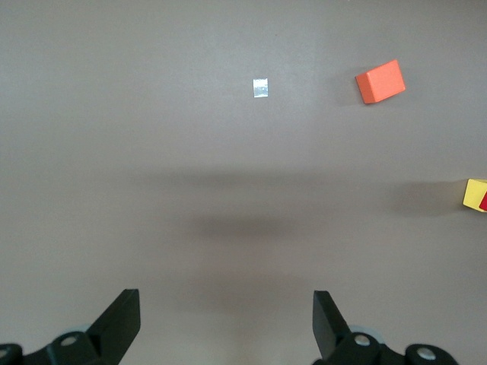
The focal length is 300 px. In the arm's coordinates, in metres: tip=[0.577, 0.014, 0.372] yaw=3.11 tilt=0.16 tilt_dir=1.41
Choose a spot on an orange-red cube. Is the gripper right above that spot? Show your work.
Orange-red cube: at (381, 83)
Spot straight below the gripper: (244, 169)
Error right in the picture ≈ 0.216 m
Error up in the picture ≈ 0.141 m
Picture right, in the arm's axes = (cos(yaw), sin(yaw)) = (cos(3.11), sin(3.11)) = (-1.000, 0.032)
Picture up, in the arm's axes = (-sin(yaw), cos(yaw)) = (-0.032, -1.000)
Move = error right × picture right + error up × picture up = 0.216 × (-1.000, 0.032) + 0.141 × (-0.032, -1.000) = (-0.221, -0.134) m
Goal = tip + move = (0.577, 0.014) + (-0.221, -0.134) = (0.356, -0.120) m
Length of the move = √((-0.221)² + (-0.134)²) = 0.258 m
Lined up (within 0.02 m)? 0.258 ≥ 0.02, so no
